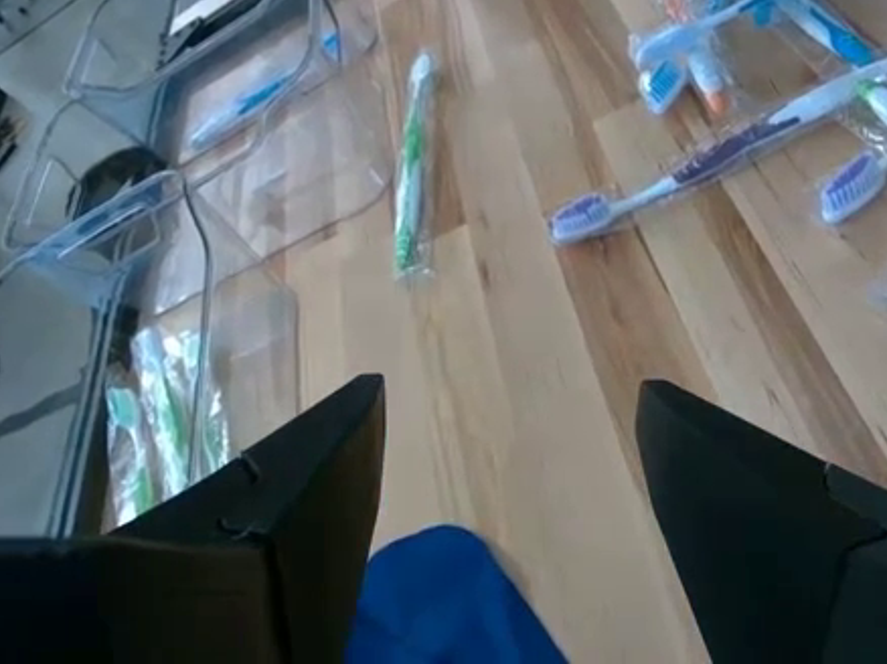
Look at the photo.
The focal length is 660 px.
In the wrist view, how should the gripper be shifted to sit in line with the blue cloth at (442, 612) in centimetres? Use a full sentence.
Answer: In its own frame, the gripper should go toward the blue cloth at (442, 612) by 1.7 cm to the left and 15.7 cm down.
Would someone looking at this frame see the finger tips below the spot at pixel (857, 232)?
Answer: Yes.
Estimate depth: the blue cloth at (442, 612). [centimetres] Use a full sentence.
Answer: The camera is separated from the blue cloth at (442, 612) by 27.1 cm.
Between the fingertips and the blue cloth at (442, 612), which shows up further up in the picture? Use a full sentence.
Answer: The fingertips are further up in the picture.
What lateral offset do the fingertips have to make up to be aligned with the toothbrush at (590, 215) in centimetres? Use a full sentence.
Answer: The arm's lateral step to align the jaws with the toothbrush at (590, 215) is 5.7 cm to the right.
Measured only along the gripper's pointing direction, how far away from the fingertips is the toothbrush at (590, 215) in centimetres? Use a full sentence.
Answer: The approach depth from the fingertips to the toothbrush at (590, 215) is about 23.7 cm.
